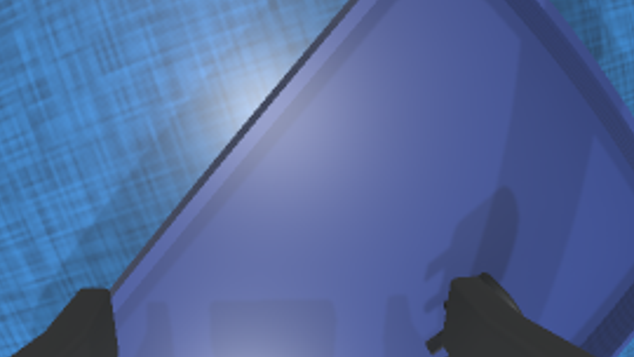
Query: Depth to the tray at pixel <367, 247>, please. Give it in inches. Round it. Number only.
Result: 9
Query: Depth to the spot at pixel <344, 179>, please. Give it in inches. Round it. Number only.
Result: 8
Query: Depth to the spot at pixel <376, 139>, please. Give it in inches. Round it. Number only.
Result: 8
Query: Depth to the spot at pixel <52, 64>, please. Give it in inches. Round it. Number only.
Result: 7
